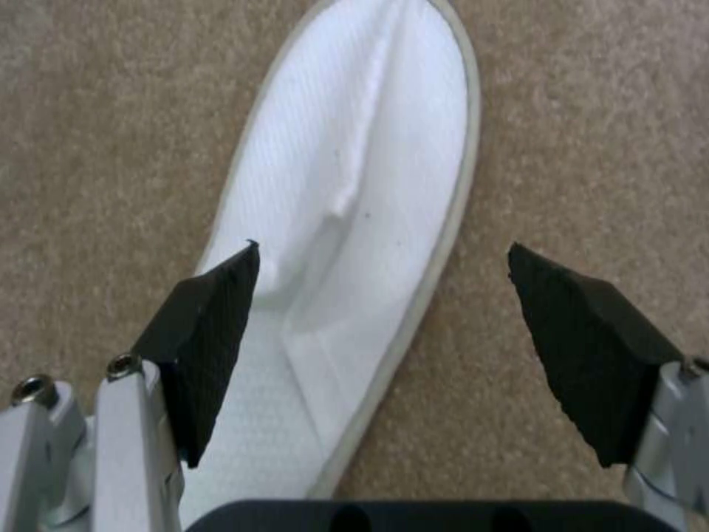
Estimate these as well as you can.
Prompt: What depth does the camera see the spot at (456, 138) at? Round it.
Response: 17 centimeters

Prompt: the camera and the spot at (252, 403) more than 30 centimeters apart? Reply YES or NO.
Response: NO

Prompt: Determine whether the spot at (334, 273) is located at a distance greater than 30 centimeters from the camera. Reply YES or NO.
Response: NO

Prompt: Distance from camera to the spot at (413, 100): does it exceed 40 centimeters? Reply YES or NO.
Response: NO

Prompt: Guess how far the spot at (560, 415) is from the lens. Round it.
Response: 14 centimeters

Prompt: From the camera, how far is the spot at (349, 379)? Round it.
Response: 15 centimeters

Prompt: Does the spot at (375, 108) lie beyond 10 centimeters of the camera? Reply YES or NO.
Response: YES

